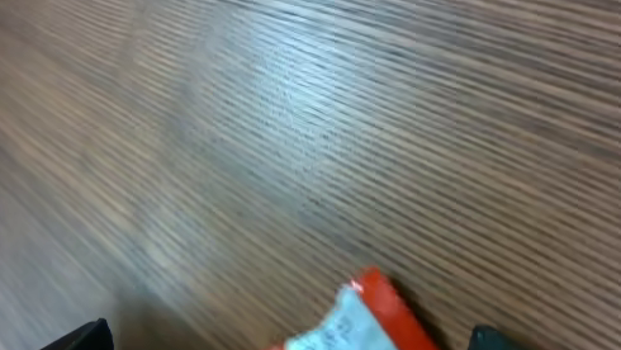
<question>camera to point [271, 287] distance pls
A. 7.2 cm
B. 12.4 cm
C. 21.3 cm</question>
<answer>B</answer>
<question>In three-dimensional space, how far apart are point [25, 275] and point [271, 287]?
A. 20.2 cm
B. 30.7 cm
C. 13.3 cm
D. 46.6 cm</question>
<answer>C</answer>
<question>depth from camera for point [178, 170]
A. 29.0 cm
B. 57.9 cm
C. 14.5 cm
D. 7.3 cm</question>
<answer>C</answer>
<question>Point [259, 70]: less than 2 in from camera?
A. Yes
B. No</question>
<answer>B</answer>
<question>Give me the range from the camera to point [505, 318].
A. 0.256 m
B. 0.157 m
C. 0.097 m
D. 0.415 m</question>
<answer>C</answer>
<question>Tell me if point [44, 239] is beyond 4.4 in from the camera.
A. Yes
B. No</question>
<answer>A</answer>
